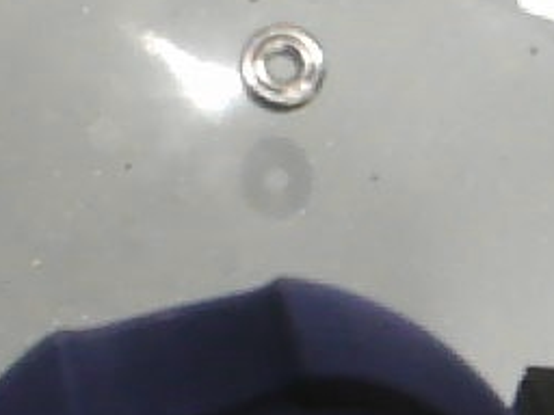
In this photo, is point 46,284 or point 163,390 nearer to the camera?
point 163,390

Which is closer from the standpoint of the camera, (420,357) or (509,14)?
(420,357)

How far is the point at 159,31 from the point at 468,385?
7.8 centimetres

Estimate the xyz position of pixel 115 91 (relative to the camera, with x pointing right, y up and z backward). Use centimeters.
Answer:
(-2.3, 1.6, -14.8)

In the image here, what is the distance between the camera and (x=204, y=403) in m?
0.087

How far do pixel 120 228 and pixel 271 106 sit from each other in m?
0.028

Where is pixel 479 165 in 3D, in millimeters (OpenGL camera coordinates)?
(29, 6, -152)

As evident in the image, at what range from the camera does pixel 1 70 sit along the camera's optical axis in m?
0.147

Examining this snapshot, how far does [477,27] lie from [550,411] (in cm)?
6.6

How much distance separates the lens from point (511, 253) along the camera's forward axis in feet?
0.503

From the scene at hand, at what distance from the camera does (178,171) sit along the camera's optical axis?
15.0 centimetres

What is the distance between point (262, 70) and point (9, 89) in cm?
3.6

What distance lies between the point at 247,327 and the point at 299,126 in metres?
0.065

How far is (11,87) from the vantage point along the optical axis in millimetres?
148

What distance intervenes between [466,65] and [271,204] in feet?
0.111

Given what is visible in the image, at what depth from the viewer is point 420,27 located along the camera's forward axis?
0.492ft

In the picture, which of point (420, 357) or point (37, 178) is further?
point (37, 178)

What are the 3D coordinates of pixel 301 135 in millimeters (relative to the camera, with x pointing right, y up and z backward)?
(4, 10, -150)

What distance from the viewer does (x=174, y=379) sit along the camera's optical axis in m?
0.088

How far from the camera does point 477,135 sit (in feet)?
0.498

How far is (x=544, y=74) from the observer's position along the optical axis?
15.1 centimetres
